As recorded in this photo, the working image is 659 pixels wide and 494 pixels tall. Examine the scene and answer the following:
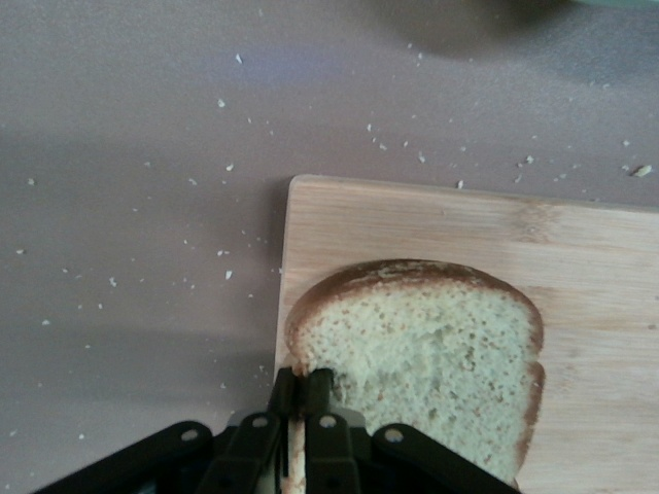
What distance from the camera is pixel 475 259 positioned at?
163mm

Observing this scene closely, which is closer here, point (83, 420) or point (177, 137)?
point (177, 137)

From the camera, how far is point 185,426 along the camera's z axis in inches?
4.45

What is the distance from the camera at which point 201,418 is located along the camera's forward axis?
190mm

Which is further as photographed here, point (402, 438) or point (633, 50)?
point (633, 50)

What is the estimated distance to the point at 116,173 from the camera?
15.3 cm

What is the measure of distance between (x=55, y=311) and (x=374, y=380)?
0.448ft

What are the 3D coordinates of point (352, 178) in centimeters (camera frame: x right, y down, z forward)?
(0.8, -2.8, 16.1)

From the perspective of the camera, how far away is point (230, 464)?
9.2cm

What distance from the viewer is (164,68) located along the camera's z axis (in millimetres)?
143

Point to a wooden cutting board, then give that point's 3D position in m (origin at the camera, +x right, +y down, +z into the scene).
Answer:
(597, 257), at (0.113, 0.004, 0.167)

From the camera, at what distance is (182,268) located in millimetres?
167

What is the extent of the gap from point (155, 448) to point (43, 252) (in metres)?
0.102

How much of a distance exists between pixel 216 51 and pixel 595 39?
144mm

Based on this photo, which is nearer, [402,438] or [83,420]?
[402,438]

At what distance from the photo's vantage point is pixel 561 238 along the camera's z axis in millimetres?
163

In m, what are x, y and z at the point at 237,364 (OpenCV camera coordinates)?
(-0.044, 0.053, 0.183)
